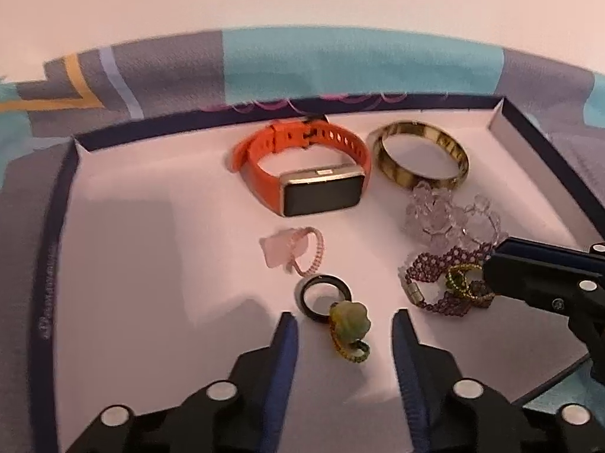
<question>Using top-left origin pixel coordinates, which of the green flower charm or the orange smartwatch has the minimum vertical coordinate?</question>
<answer>the orange smartwatch</answer>
<question>Would a gripper starting at the right edge of the image have less or more risk of hitting the shallow white tray at (126, 227) than one at the left edge?</question>
<answer>less</answer>
